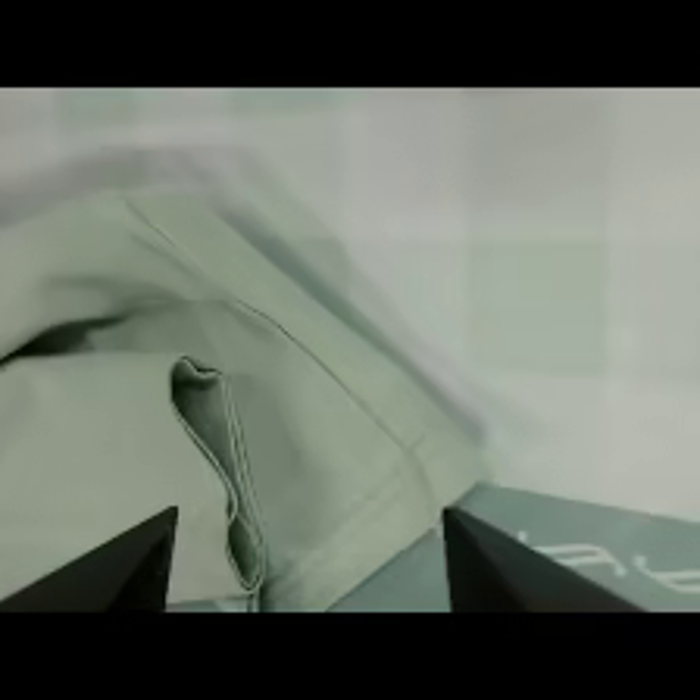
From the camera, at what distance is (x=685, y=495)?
0.655ft

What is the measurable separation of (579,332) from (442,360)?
0.042 m

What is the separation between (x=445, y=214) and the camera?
0.210 m

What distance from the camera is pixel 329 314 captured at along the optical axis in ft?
0.783

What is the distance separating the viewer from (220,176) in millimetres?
244

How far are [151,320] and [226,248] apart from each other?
0.149 feet

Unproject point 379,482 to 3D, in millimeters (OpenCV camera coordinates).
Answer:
(26, 32, 248)

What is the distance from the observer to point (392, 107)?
0.682 ft

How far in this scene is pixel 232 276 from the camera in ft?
0.803

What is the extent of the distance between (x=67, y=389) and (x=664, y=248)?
0.206 metres

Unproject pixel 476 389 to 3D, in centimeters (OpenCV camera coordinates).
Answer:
(5.4, 0.0, 22.1)

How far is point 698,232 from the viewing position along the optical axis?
0.180m

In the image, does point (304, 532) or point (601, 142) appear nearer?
point (601, 142)

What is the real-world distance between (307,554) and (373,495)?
1.58 inches

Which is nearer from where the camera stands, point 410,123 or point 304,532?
point 410,123

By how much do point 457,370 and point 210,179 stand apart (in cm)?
10.6

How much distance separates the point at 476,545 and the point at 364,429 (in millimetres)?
82

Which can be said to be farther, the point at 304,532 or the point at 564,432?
the point at 304,532

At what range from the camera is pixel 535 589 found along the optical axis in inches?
5.61

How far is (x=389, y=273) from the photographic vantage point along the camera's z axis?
224 mm

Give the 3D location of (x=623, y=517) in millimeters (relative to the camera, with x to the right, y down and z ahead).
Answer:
(94, 37, 210)
